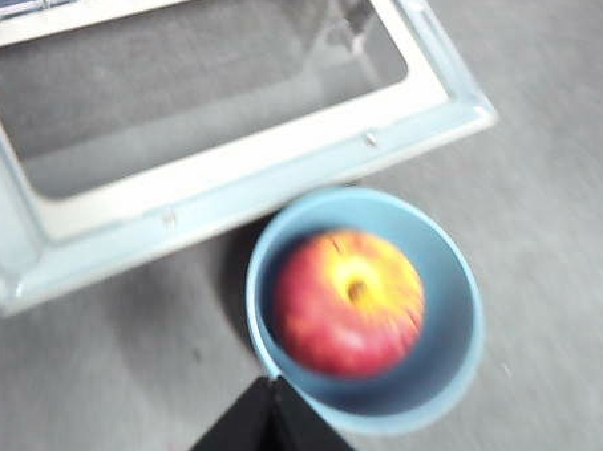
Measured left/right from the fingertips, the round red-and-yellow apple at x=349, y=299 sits 1.4 inches right.
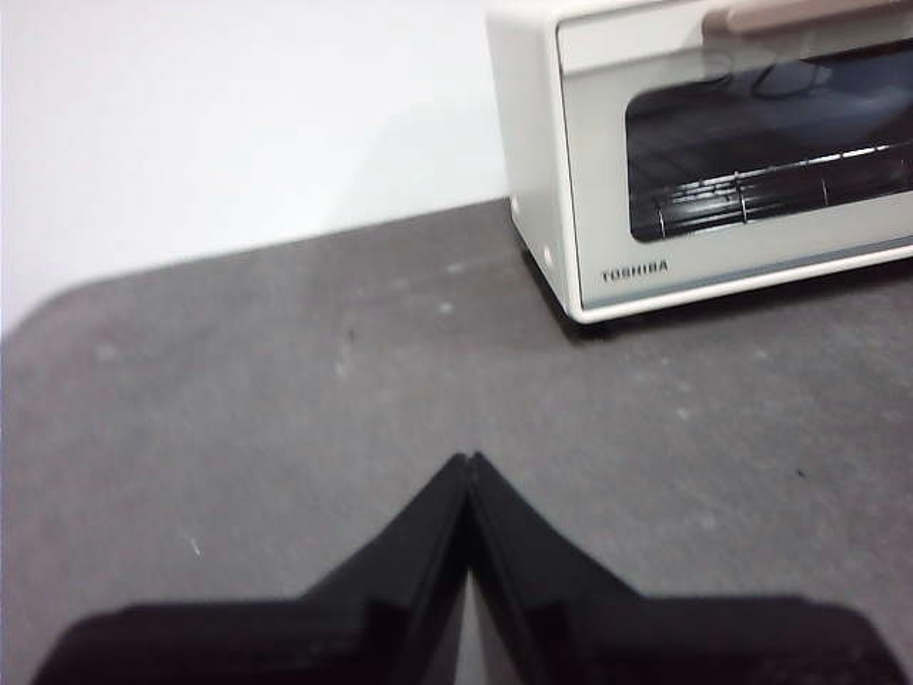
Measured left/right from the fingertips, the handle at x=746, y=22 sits 5.2 inches right.
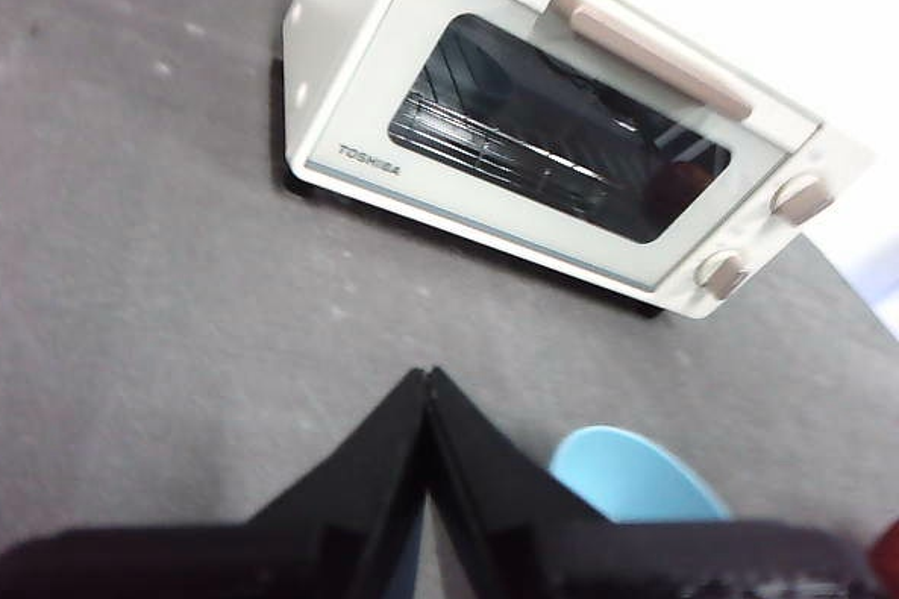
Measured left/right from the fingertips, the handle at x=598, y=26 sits 3.4 inches right.
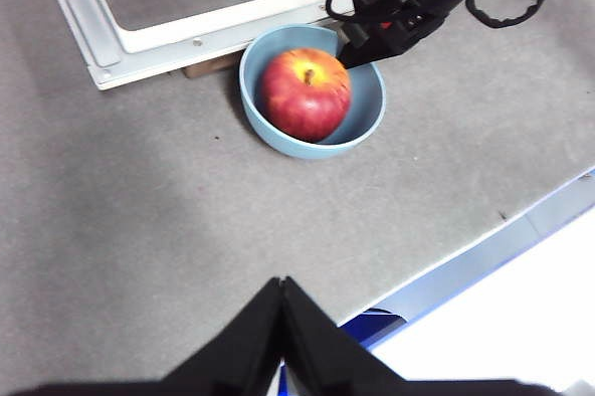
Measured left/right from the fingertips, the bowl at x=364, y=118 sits 2.7 inches right.
